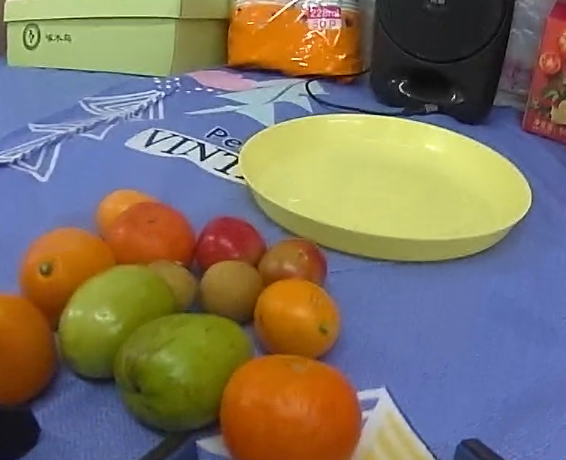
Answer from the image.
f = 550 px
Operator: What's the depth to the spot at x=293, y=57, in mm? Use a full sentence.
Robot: Looking through the camera, the spot at x=293, y=57 is about 569 millimeters away.
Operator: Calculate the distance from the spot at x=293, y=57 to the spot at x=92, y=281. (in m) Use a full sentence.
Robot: The spot at x=92, y=281 lies at a distance from the spot at x=293, y=57 of about 0.429 meters.
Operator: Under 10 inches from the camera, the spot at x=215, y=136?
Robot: no
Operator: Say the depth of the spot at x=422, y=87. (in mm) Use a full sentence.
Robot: The camera sees the spot at x=422, y=87 at a depth of 506 millimeters.
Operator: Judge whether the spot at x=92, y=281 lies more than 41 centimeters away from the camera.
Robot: no
